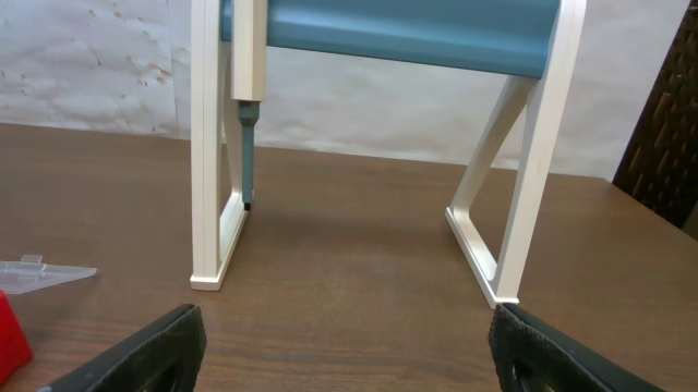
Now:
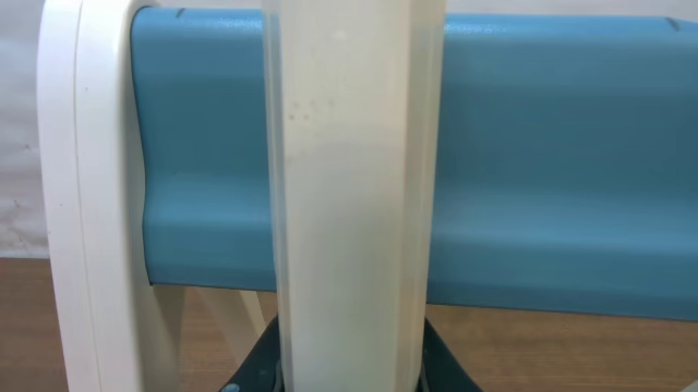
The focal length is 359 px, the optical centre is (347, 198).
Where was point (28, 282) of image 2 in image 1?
[72, 135]
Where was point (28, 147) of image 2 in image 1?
[80, 31]
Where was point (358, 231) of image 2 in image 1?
out of view
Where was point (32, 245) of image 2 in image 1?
[72, 110]
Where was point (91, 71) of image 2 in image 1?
out of view
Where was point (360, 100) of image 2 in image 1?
out of view
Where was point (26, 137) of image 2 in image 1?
[79, 23]
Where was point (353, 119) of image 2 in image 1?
out of view
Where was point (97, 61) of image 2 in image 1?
out of view
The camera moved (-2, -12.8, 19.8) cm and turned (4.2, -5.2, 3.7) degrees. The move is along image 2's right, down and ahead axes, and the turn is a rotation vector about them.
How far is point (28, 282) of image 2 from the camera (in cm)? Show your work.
In image 1: (72, 135)
Lens distortion: small
With the camera's turn undone = (72, 135) rotated by (-4.2, 5.2, -3.7) degrees = (120, 180)
Parallax in y = 180 - 282 = -102 px
Pixels from centre = 180 - 198 = -18 px
Depth = (focal length × move down - pixels from centre × move ahead) / parallax = (359 × (-12.8) - (-18) × 19.8) / (-102) = (-4595.2 - (-356.4)) / (-102) = -4238.8 / (-102) = 41.6 cm
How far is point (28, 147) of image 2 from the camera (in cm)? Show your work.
In image 1: (80, 31)
Lens distortion: small
With the camera's turn undone = (80, 31) rotated by (-4.2, 5.2, -3.7) degrees = (126, 86)
Parallax in x = 126 - 28 = 98 px
Pixels from centre = 126 - 347 = -221 px
Depth = (focal length × move right - pixels from centre × move ahead) / parallax = (359 × (-2) - (-221) × 19.8) / 98 = (-718 - (-4375.8)) / 98 = 3657.8 / 98 = 37.3 cm
